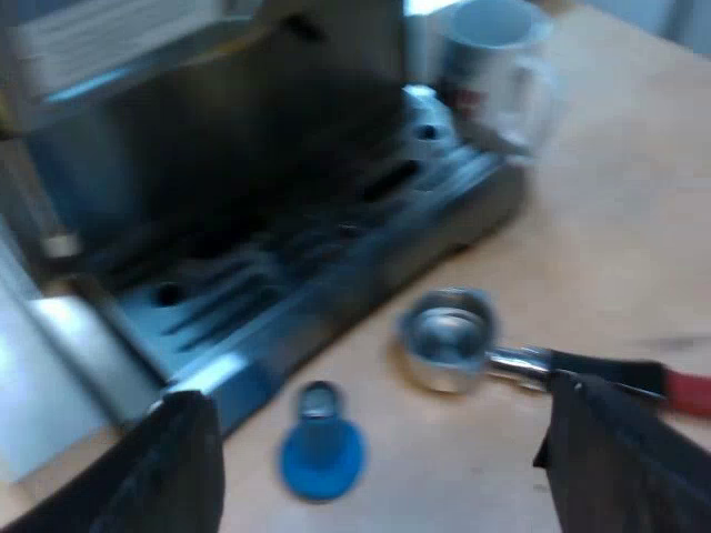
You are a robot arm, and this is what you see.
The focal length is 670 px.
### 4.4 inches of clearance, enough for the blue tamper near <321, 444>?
Yep

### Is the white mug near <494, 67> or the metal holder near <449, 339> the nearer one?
The metal holder

